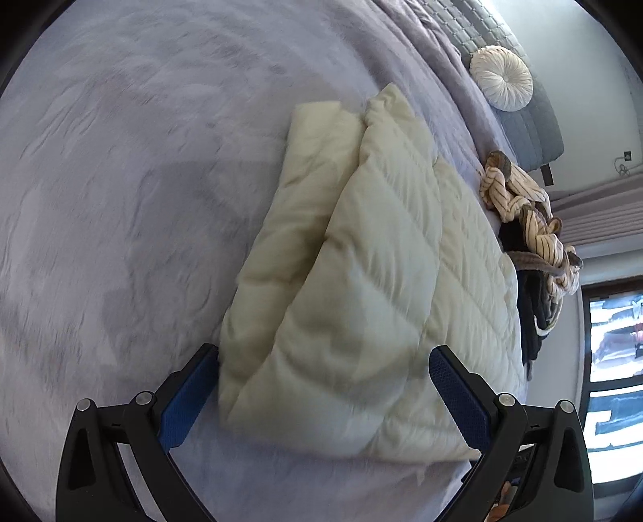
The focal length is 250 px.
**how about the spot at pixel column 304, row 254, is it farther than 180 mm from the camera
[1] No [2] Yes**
1

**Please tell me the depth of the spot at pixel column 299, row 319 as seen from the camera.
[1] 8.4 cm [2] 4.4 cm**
1

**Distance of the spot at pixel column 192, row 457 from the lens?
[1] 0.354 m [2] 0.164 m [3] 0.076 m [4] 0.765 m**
3

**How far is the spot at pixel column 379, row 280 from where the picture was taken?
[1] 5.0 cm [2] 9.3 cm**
2

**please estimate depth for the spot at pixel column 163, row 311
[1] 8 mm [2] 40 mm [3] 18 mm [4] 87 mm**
4

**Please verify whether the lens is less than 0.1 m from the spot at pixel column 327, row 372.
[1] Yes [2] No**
1

